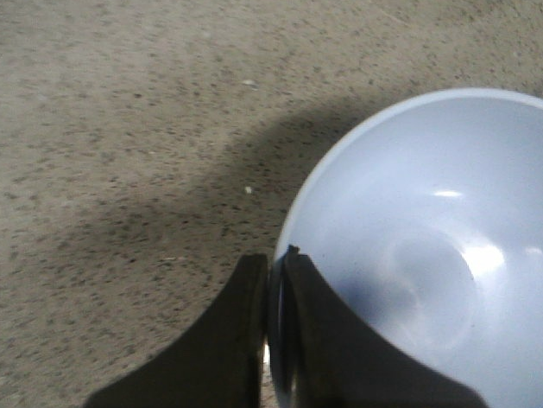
### what depth is point (127, 369) at
Answer in cm.
21.4

### I need to know: is point (17, 215) over 40 cm from the camera?
No

### How far into the scene is point (447, 32), counting from the camera? Answer in cm.
26.1

### Is point (339, 356) or point (242, 162) the nearer one?
point (339, 356)

### Tell me the distance between the camera and point (243, 123). Answer in cm.
23.6

